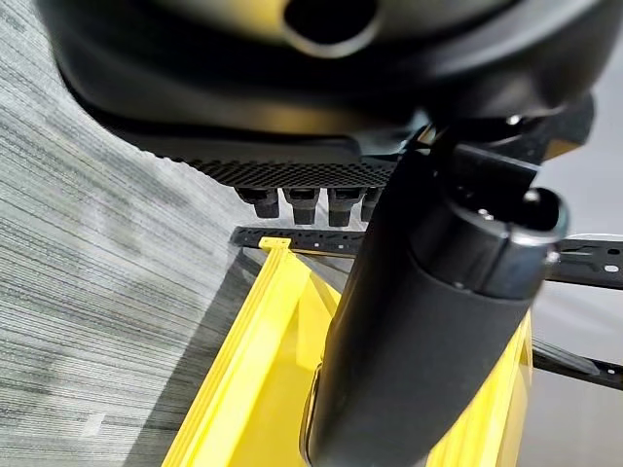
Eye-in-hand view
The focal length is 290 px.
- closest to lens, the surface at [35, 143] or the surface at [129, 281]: The surface at [35, 143]
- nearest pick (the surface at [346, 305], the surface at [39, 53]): The surface at [346, 305]
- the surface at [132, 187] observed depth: 535 millimeters
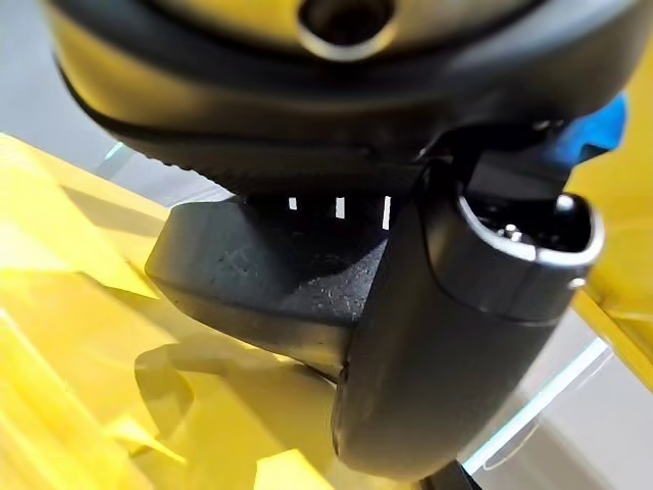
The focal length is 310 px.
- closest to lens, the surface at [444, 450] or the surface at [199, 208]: The surface at [444, 450]
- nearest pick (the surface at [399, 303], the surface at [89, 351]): The surface at [399, 303]
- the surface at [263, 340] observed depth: 89 millimeters
